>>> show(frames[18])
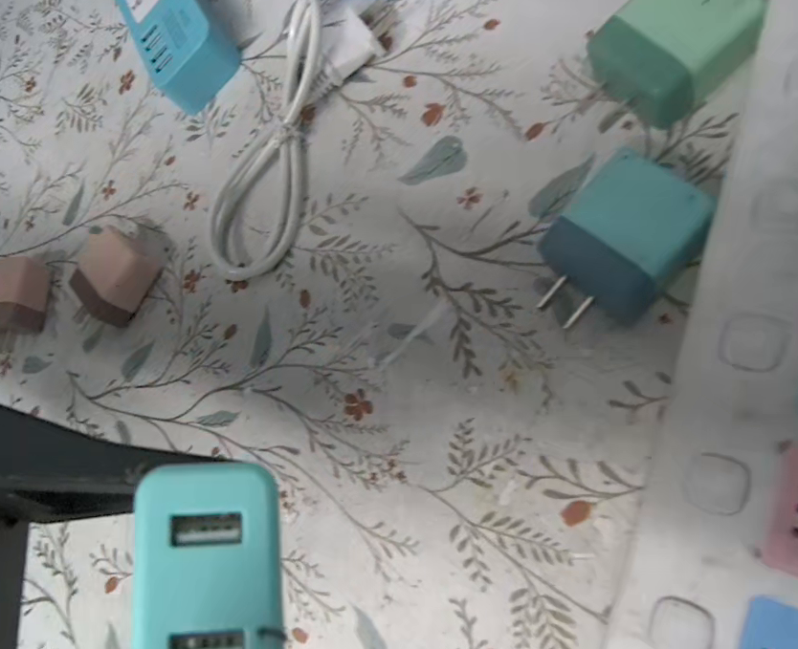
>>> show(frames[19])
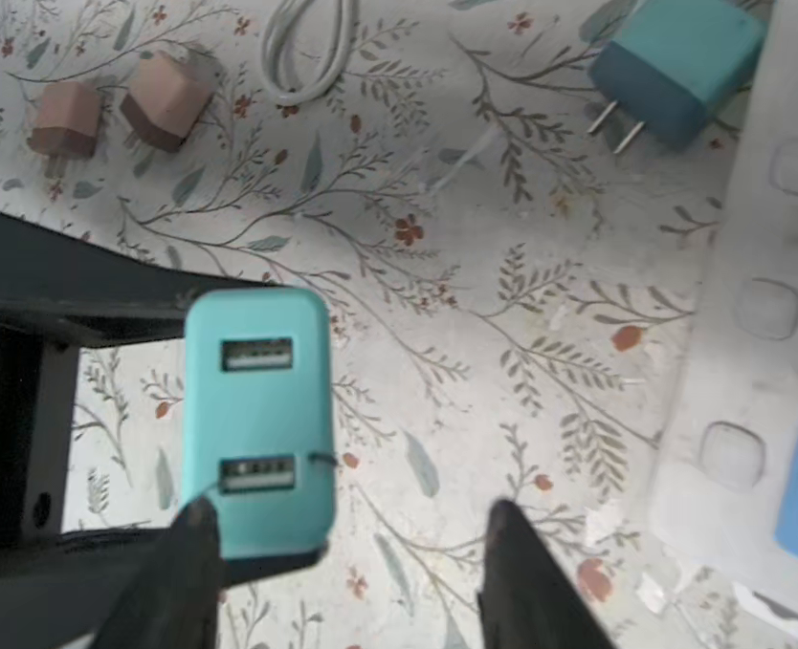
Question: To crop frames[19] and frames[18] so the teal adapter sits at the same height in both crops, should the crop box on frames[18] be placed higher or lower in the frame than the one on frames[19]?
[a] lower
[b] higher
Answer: a

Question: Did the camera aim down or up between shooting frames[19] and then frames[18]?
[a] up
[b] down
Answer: a

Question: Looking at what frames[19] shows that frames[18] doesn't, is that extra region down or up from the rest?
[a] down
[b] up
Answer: a

